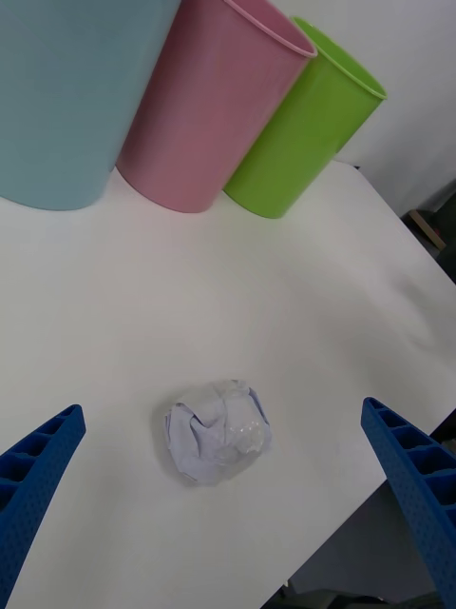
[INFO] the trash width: 7.6 centimetres
